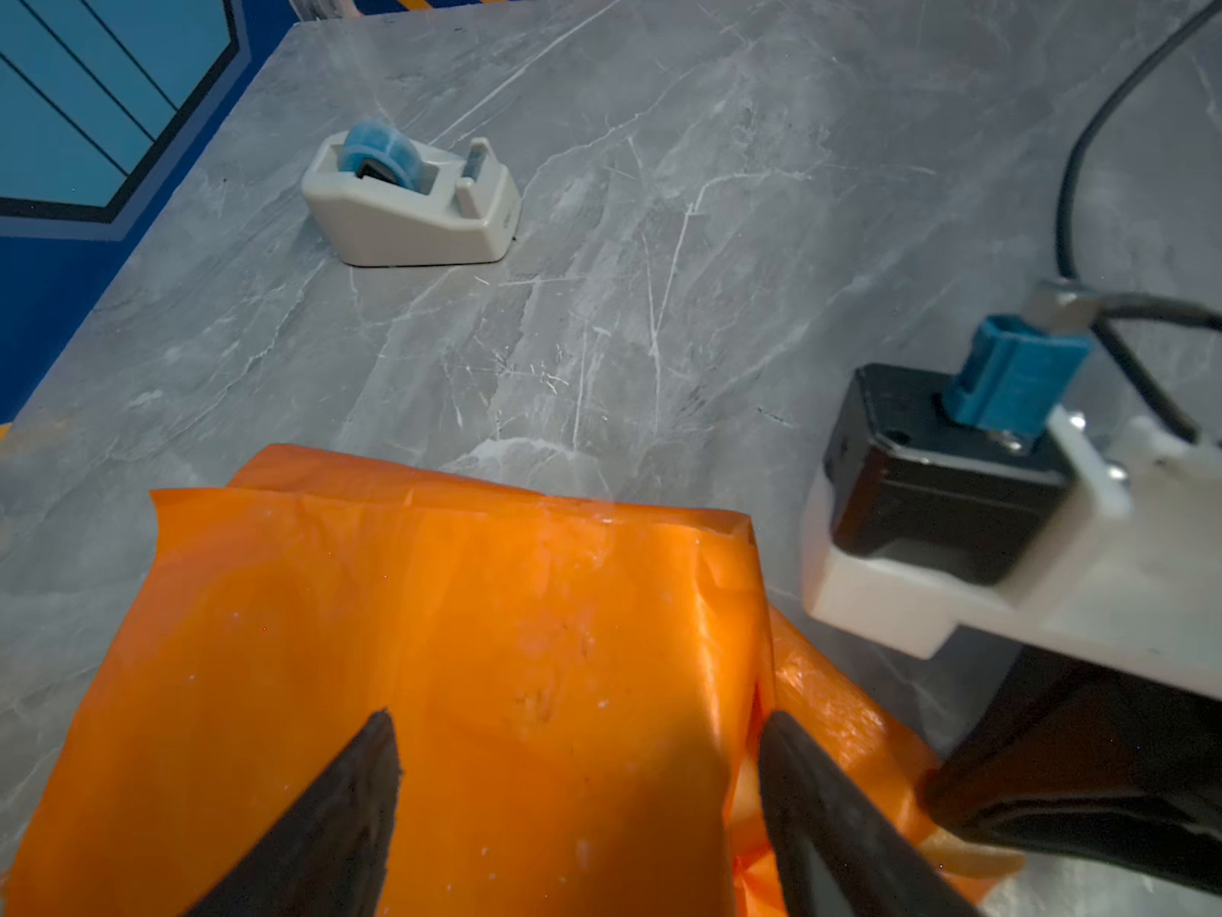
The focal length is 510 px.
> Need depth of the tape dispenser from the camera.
Its depth is about 11.4 in.
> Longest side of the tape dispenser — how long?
4.8 in.
